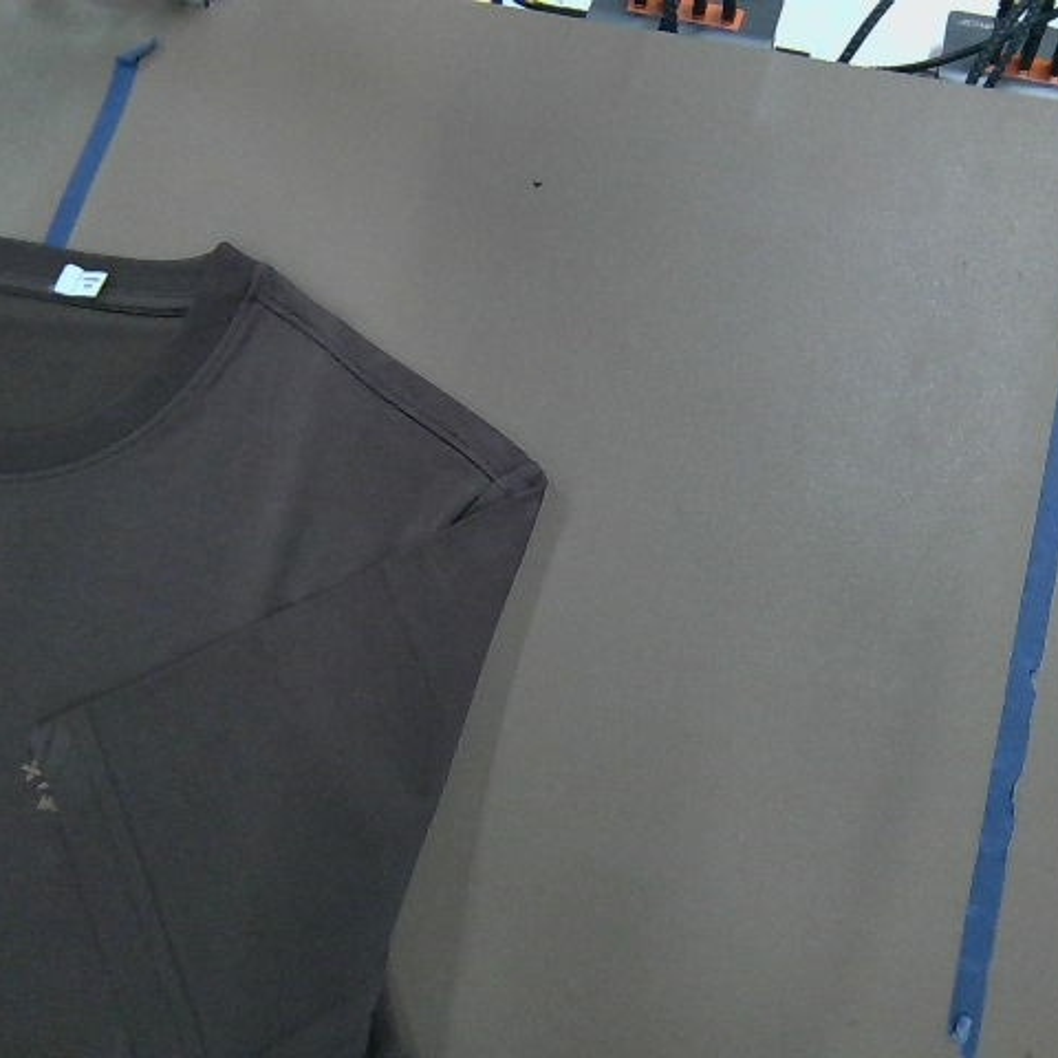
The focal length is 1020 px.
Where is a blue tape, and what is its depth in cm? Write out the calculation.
Location: (126, 65)
Edges: (50, 242), (139, 45)
Size in the image = √((139 − 50)² + (242 − 45)²) = 216 px
True size ≈ 9.4 cm
Depth = focal length × true size ÷ size in the image = 1020 × 9.4 ÷ 216 = 44.4 cm
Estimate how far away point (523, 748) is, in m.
0.354
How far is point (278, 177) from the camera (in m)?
0.415
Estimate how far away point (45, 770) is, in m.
0.360
